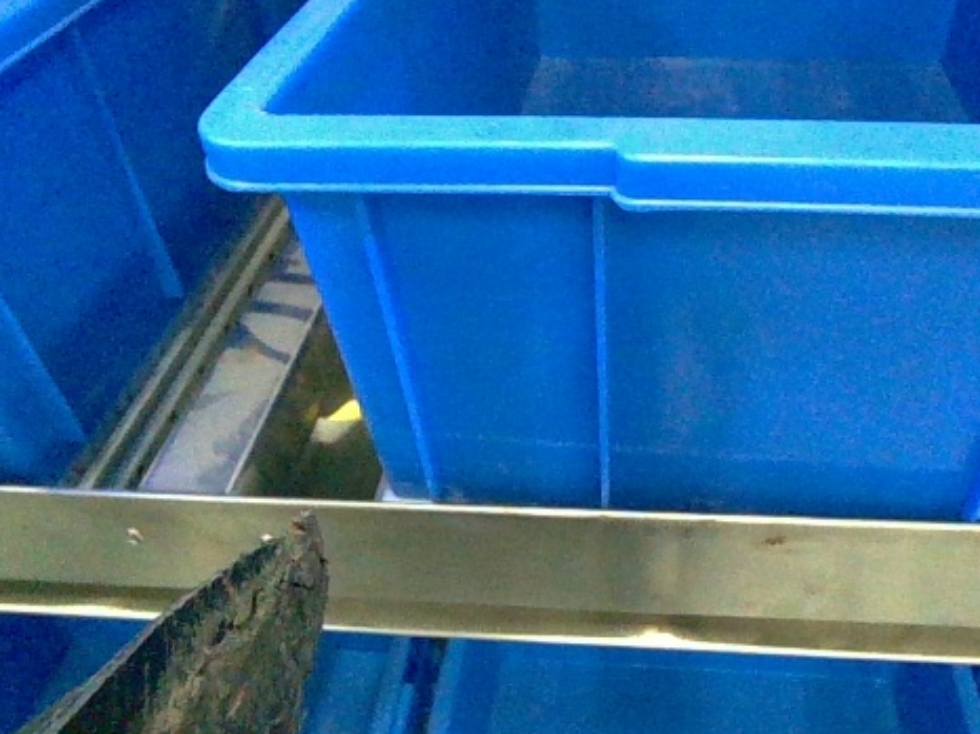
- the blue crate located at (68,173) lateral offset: Left by 0.22 metres.
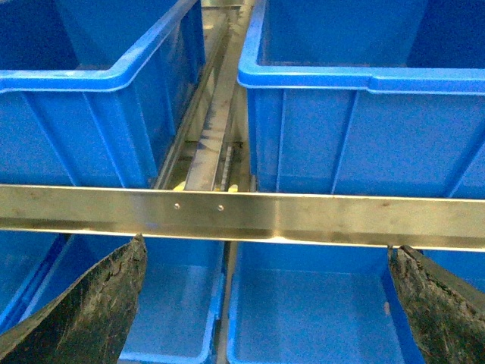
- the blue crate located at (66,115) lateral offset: Left by 0.20 metres.
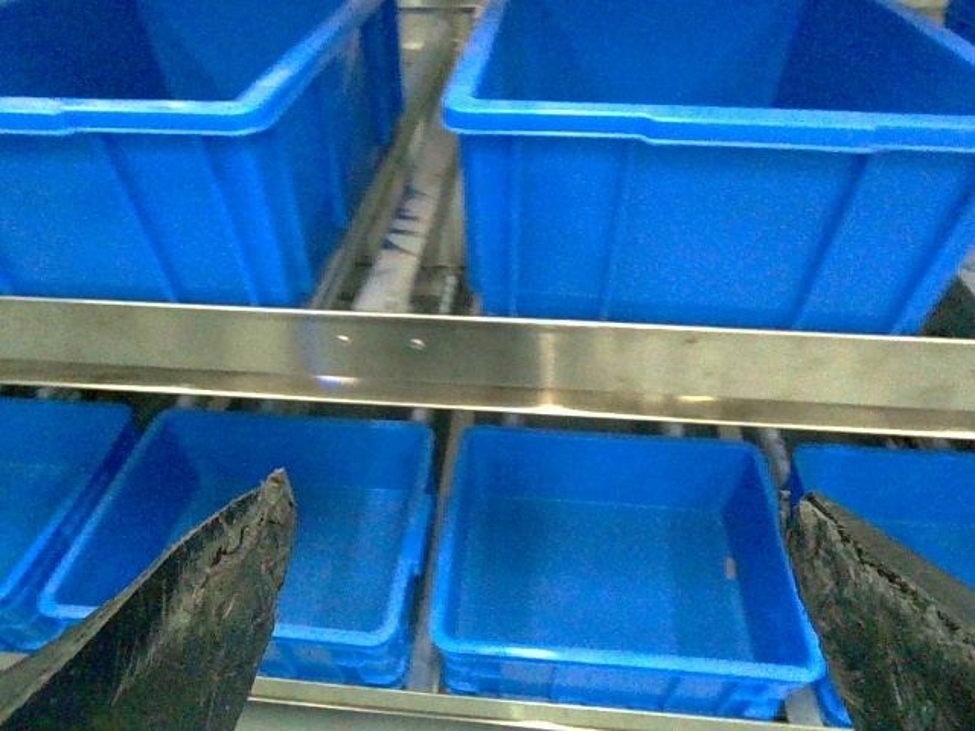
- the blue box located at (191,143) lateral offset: Left by 0.19 metres.
